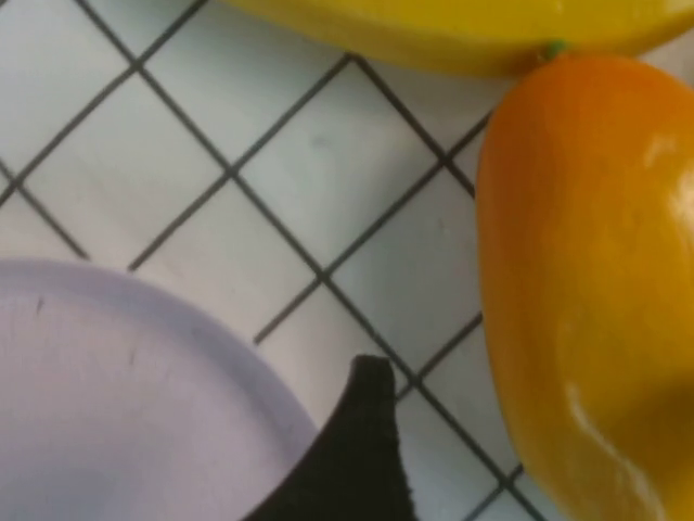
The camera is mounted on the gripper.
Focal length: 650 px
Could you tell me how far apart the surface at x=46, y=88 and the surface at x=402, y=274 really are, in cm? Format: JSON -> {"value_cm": 12.1}
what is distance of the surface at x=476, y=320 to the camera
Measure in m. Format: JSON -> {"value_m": 0.197}
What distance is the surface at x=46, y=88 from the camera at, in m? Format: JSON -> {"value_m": 0.199}
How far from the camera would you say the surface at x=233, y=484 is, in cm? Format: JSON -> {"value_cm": 20.2}
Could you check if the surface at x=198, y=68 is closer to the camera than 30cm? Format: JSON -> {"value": true}
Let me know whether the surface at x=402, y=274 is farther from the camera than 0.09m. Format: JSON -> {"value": true}
